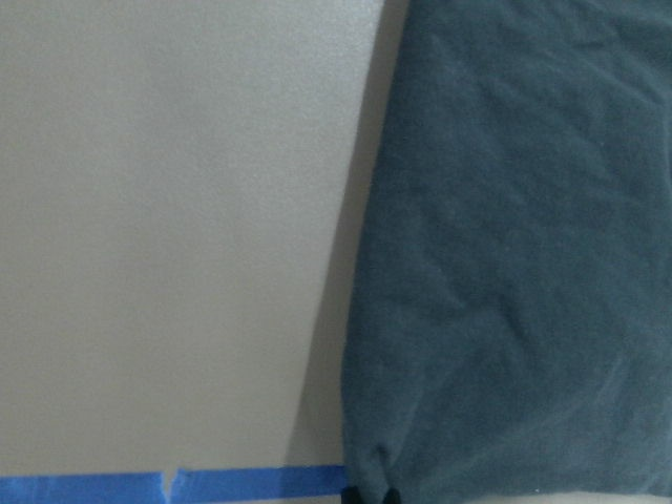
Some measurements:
**How far is the surface at (612,488) from me, looking through this camera in cm?**
20.7 cm

**I want the one farther from the camera, the surface at (123,145) or the surface at (492,322).**
the surface at (492,322)

**Roughly how far is the surface at (123,145) from the surface at (323,295) in the actual scene in cm?**
7.1 cm

**The surface at (669,401) closer than the surface at (395,281)?**
no

